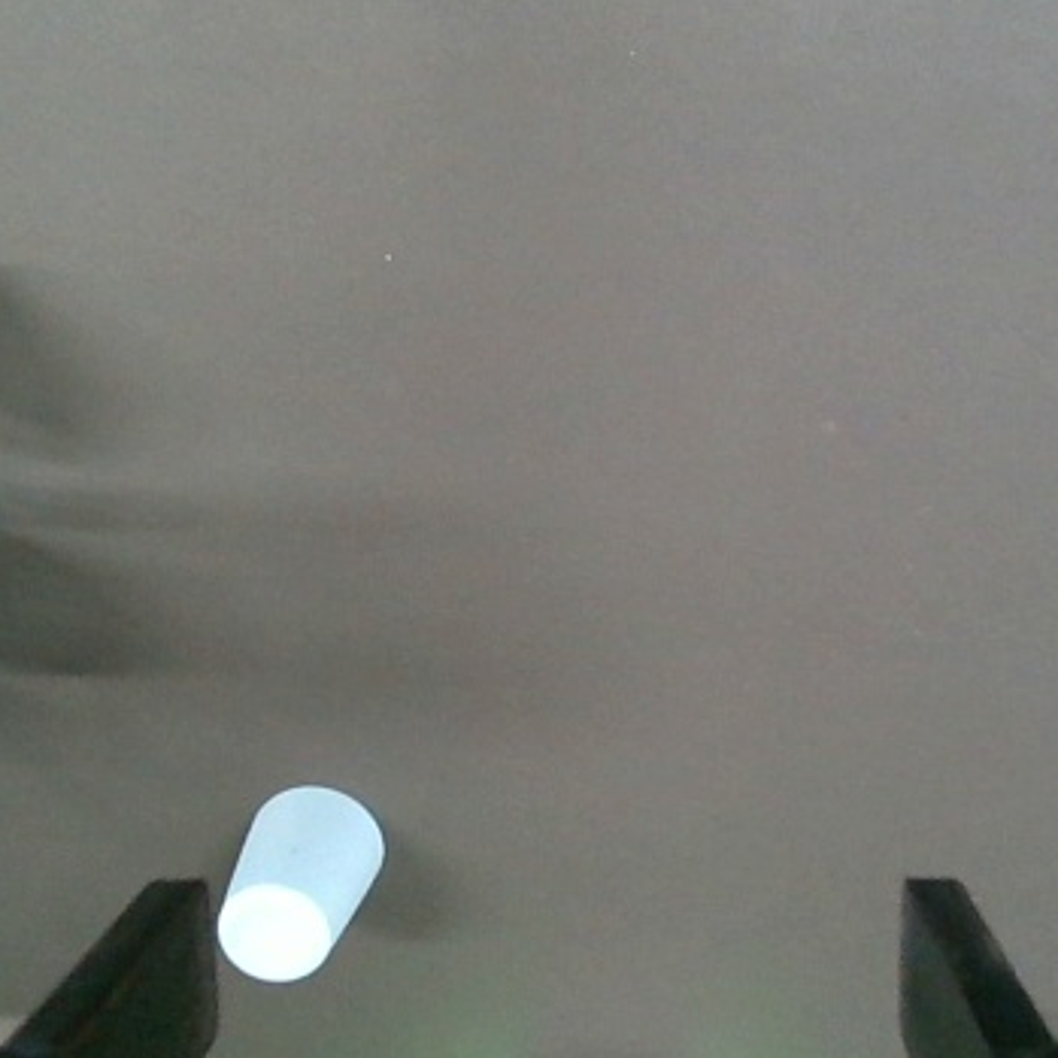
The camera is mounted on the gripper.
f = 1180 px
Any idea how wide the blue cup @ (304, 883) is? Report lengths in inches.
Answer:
2.7
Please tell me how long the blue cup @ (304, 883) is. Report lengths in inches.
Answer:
4.2
